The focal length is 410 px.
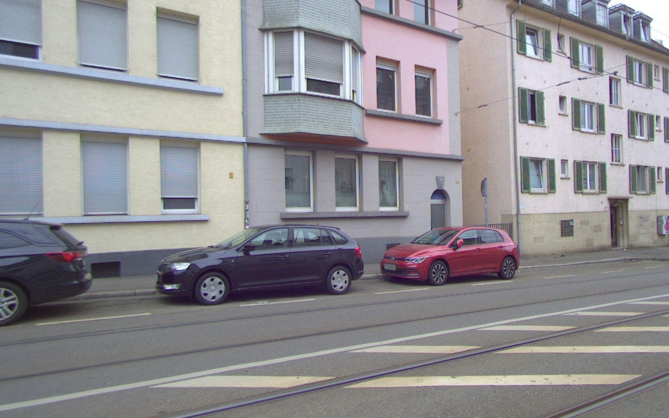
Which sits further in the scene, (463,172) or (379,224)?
(463,172)

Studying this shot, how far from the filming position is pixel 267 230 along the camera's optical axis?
9373 mm

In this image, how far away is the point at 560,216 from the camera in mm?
18840

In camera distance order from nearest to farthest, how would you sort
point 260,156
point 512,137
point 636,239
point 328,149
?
point 260,156 → point 328,149 → point 512,137 → point 636,239

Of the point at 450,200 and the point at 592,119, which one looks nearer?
the point at 450,200

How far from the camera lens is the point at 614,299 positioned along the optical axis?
7.30 meters

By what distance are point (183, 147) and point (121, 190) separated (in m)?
1.85

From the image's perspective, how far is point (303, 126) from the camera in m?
11.9

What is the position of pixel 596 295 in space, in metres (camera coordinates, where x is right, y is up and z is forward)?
(5.22, -1.64, 7.89)

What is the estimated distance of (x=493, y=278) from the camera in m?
10.2

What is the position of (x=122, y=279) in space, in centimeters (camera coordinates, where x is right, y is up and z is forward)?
(-447, -143, 885)

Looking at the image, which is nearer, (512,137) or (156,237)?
(156,237)

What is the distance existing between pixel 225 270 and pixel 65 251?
8.09ft

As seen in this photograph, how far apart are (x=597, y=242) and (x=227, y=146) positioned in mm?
18925

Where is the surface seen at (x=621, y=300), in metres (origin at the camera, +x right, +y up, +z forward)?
(5.28, -1.61, 7.27)

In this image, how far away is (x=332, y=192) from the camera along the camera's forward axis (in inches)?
512

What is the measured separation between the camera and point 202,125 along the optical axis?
1111cm

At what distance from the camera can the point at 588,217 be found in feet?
65.4

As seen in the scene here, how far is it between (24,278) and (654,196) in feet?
94.6

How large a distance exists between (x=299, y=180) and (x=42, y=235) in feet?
25.2

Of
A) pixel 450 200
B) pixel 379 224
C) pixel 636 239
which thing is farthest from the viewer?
pixel 636 239

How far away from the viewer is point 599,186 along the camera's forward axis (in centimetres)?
2042

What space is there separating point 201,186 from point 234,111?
2221 millimetres
